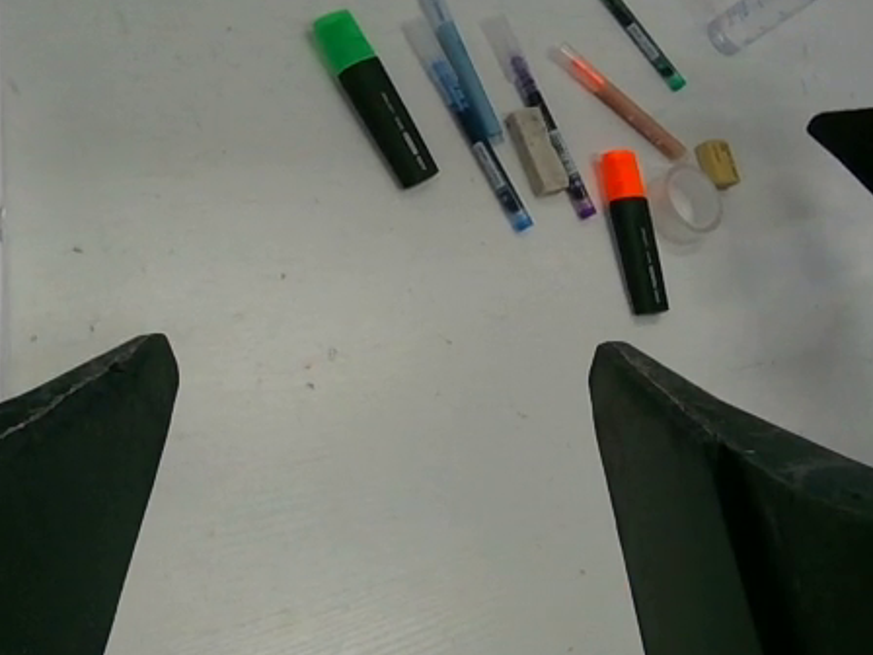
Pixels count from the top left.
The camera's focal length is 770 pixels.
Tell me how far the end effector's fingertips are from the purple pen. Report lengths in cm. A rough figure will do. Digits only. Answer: 39
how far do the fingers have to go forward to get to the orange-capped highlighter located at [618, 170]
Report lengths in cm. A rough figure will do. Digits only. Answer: 27
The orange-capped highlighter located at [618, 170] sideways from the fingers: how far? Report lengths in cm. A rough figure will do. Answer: right 14
